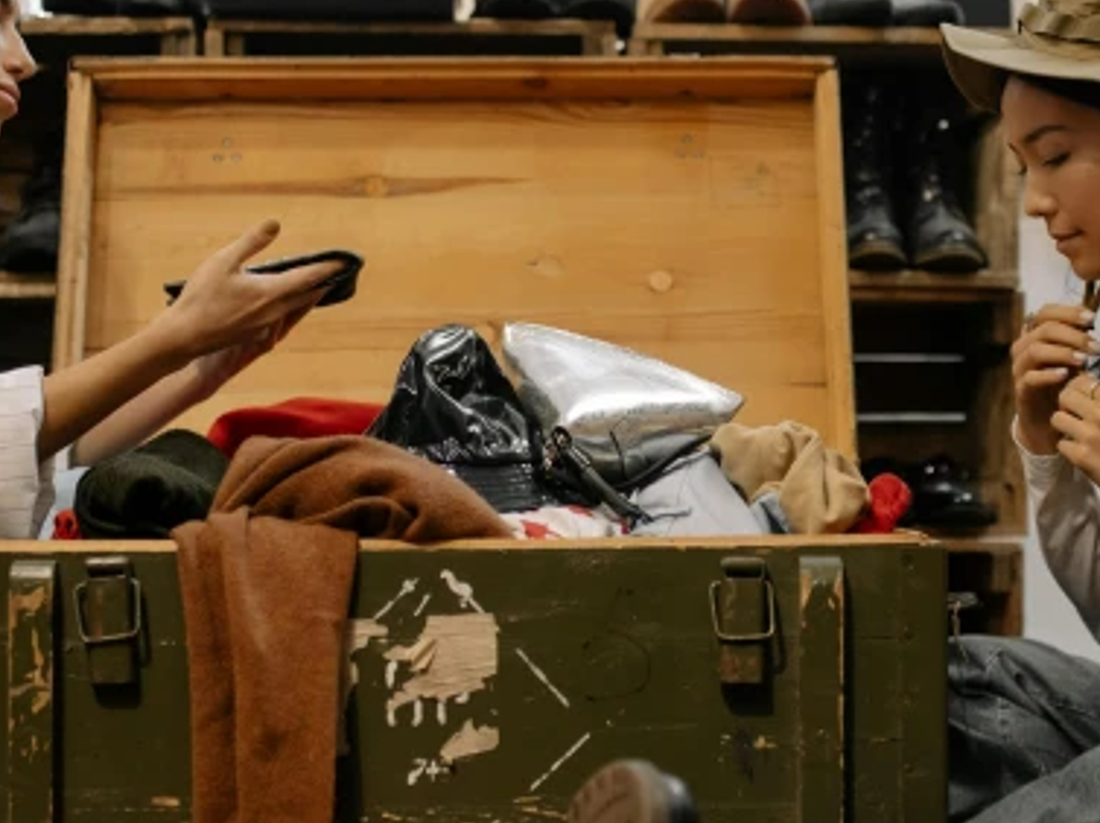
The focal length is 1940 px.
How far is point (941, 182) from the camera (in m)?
2.838
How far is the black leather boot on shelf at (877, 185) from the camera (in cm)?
286.7
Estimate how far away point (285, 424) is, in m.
2.004
